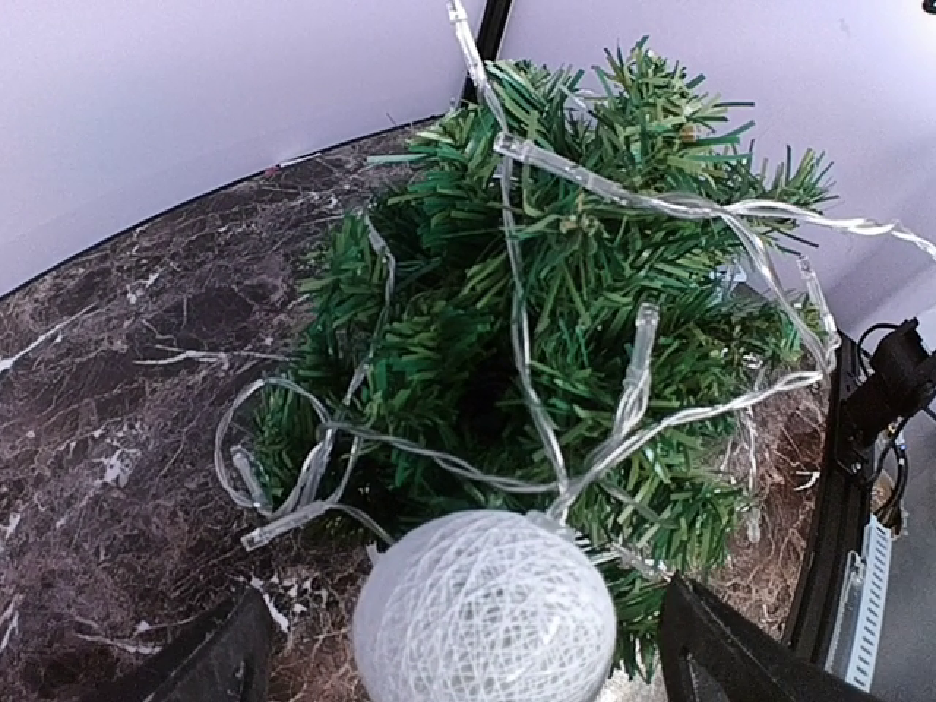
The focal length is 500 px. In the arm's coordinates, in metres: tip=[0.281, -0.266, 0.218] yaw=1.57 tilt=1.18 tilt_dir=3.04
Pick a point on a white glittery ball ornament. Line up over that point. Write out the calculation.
White glittery ball ornament: at (483, 607)
Where the gripper would land: (467, 618)
Gap right in the picture ≈ -0.004 m
Gap up in the picture ≈ -0.004 m
Picture right, in the arm's axes = (cos(yaw), sin(yaw)) = (cos(1.57), sin(1.57)) = (0.001, 1.000)
Picture up, in the arm's axes = (-sin(yaw), cos(yaw)) = (-1.000, 0.001)
Move = gap right * picture right + gap up * picture up = -0.004 * (0.001, 1.000) + (-0.004) * (-1.000, 0.001) = (0.004, -0.004) m
Target = tip + move = (0.281, -0.266) + (0.004, -0.004) = (0.285, -0.270) m
Distance to move = sqrt(0.004^2 + (-0.004)^2) = 0.006 m
Lined up to begin with (within 0.02 m)? 0.006 < 0.02, so yes
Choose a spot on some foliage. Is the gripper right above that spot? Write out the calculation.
Foliage: at (424, 342)
Where the gripper would land: (467, 618)
Gap right in the picture ≈ -0.013 m
Gap up in the picture ≈ 0.066 m
Picture right, in the arm's axes = (cos(yaw), sin(yaw)) = (cos(1.57), sin(1.57)) = (0.001, 1.000)
Picture up, in the arm's axes = (-sin(yaw), cos(yaw)) = (-1.000, 0.001)
Move = gap right * picture right + gap up * picture up = -0.013 * (0.001, 1.000) + 0.066 * (-1.000, 0.001) = (-0.066, -0.013) m
Target = tip + move = (0.281, -0.266) + (-0.066, -0.013) = (0.215, -0.279) m
Distance to move = sqrt((-0.066)^2 + (-0.013)^2) = 0.067 m
Lined up (within 0.02 m)? 0.067 >= 0.02, so no
